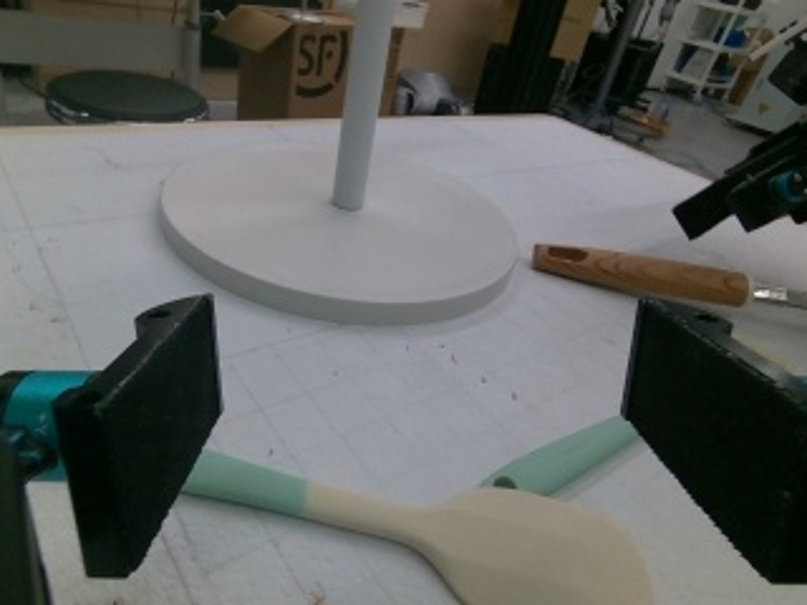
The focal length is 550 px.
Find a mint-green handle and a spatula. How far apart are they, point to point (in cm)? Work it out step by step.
Mint-green handle: pixel (558, 462), depth ≈ 19.3 cm
Spatula: pixel (518, 548), depth ≈ 16.1 cm
Offset in the image plane ≈ 2.8 cm
Depth offset = 19.3 - 16.1 = 3.2 cm
Straight-line distance = √(offset in the image plane² + depth offset²) = √(2.8² + 3.2²) = 4.3 cm
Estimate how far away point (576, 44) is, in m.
2.772
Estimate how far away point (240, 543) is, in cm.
15.4
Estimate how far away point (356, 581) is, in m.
0.151
